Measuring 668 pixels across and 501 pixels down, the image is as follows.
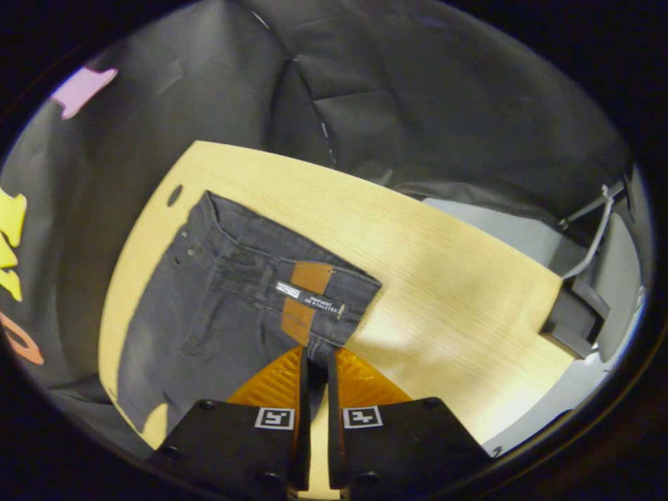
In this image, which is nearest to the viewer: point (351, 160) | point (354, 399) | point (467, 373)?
point (354, 399)

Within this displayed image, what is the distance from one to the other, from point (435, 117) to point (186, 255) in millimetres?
762

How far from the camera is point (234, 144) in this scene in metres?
0.52

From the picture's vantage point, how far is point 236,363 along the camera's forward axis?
0.547 feet

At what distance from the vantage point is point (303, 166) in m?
0.23

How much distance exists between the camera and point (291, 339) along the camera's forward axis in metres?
0.15

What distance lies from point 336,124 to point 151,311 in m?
0.83

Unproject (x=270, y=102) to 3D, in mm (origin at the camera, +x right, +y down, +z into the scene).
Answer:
(-174, -494, 501)

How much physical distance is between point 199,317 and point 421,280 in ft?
0.73

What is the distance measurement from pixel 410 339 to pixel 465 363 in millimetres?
49

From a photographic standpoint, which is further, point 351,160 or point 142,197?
point 351,160

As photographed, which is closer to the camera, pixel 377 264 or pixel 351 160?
pixel 377 264

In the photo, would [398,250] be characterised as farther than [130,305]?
No

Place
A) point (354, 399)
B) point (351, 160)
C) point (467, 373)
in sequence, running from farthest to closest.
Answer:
1. point (351, 160)
2. point (467, 373)
3. point (354, 399)

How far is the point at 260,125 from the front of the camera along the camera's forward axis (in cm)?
53.4

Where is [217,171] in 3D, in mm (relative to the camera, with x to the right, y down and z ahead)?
(-186, -147, 307)

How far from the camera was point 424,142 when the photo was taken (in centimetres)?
65.2

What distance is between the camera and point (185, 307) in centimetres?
22.0

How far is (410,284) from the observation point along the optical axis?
154 mm

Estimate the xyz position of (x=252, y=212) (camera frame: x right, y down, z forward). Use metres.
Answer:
(-0.089, -0.048, 0.230)

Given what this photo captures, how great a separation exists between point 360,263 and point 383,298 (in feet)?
0.12

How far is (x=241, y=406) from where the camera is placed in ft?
0.19

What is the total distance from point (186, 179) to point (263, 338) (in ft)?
1.25
